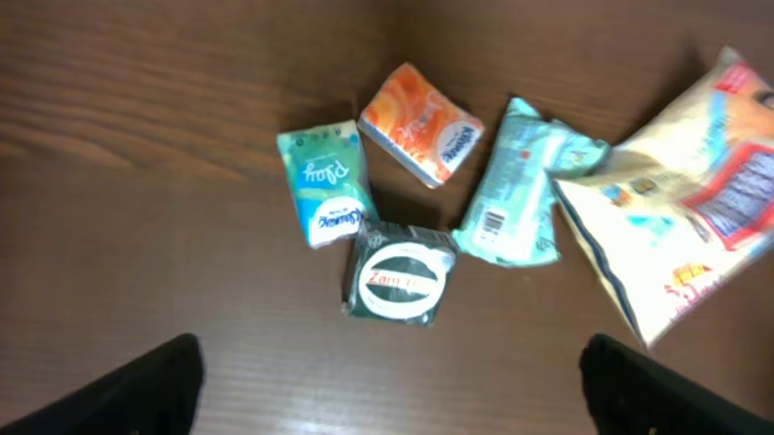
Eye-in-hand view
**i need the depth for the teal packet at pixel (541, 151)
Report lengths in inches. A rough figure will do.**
About 11 inches

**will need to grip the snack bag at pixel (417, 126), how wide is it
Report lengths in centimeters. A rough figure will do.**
About 7 centimeters

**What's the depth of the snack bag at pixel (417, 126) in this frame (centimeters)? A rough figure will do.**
About 26 centimeters

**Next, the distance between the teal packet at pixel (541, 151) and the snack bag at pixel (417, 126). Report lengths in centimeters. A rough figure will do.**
About 9 centimeters

